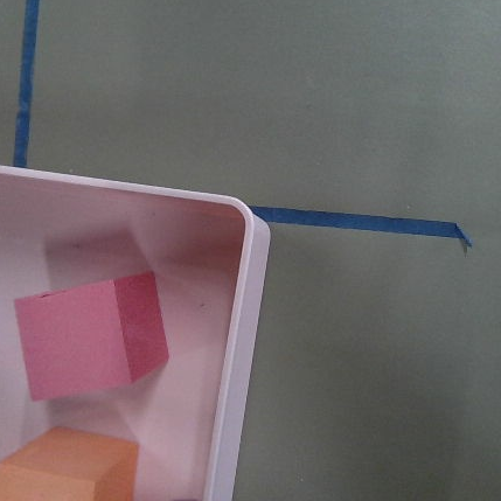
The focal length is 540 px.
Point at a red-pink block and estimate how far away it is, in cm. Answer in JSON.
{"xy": [90, 333], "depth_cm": 31.3}
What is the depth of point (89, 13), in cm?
38.3
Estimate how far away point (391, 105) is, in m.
0.360
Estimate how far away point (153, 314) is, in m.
0.359
